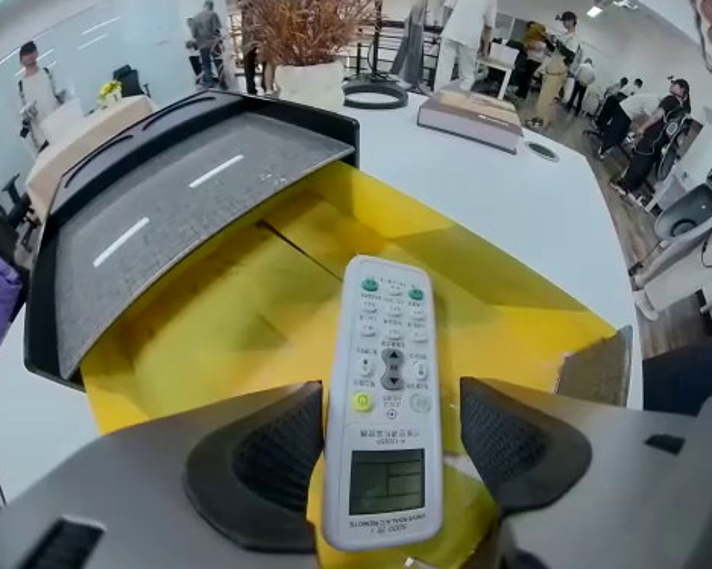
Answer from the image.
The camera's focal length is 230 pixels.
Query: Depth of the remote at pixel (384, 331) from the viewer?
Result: about 9.7 centimetres
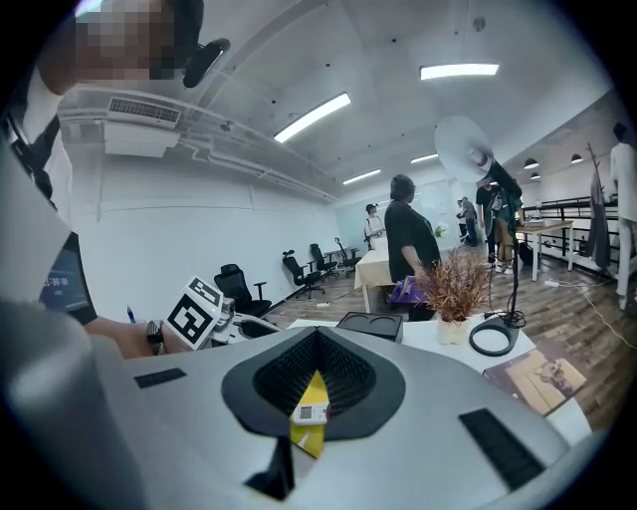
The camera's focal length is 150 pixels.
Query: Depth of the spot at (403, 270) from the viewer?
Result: about 106.0 centimetres
